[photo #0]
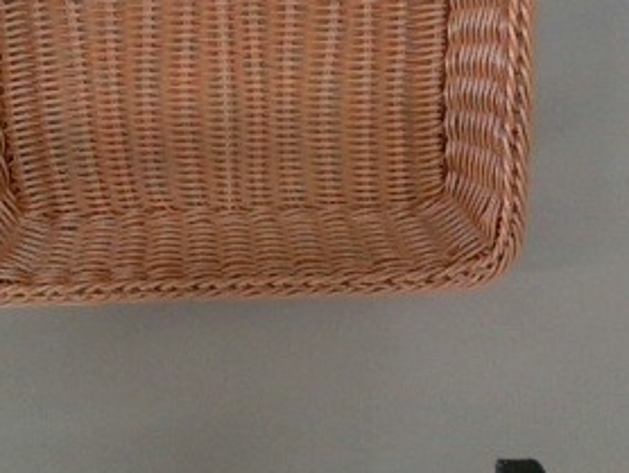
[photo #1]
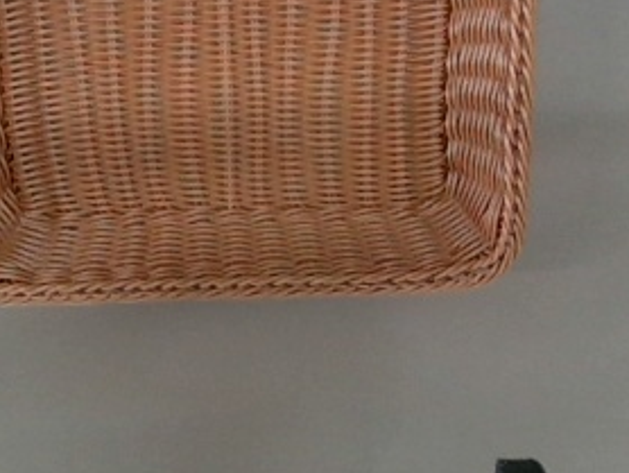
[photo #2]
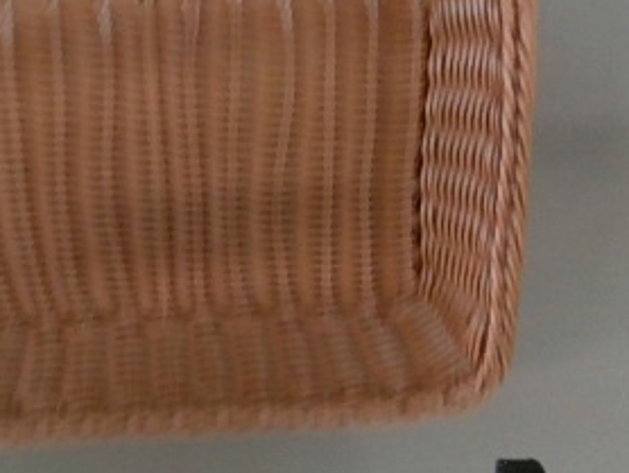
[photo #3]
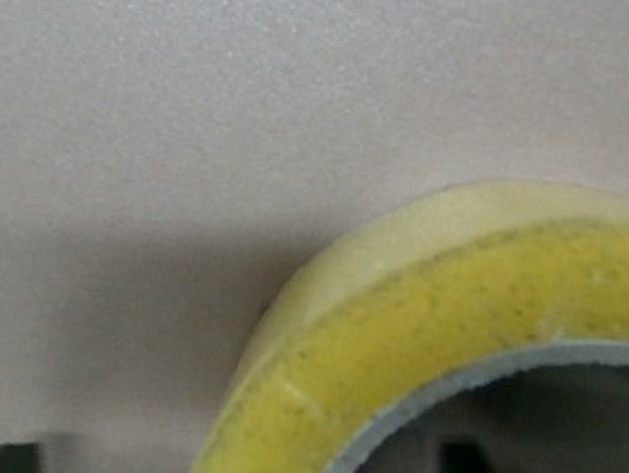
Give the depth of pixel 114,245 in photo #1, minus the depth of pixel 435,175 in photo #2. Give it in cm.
8.0

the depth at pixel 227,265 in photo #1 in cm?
51.9

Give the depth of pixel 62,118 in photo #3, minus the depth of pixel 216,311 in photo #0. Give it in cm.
-43.1

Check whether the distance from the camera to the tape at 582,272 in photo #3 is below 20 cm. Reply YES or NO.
YES.

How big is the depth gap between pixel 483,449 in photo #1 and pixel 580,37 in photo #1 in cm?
9.1

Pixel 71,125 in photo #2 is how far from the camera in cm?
42.4

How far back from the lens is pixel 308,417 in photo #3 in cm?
10.8

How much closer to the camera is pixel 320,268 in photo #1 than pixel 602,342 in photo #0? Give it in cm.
9.1

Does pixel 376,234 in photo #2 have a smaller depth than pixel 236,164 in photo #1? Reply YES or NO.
YES.

